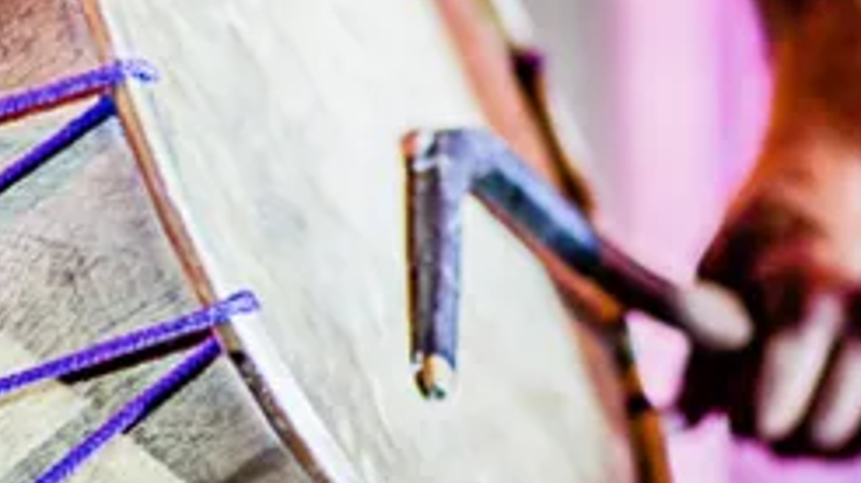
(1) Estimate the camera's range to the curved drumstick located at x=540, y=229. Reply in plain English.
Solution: I'd estimate 108.2 cm.
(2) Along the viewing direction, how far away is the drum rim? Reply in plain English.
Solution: Looks like 82.4 cm.
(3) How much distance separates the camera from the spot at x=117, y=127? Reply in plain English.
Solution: Roughly 82.4 cm.
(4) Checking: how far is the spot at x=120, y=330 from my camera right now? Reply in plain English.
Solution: 84.0 cm or so.
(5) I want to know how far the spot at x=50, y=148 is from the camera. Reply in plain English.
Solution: 83.5 cm or so.
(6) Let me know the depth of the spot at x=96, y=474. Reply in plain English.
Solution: Approximately 86.3 cm.
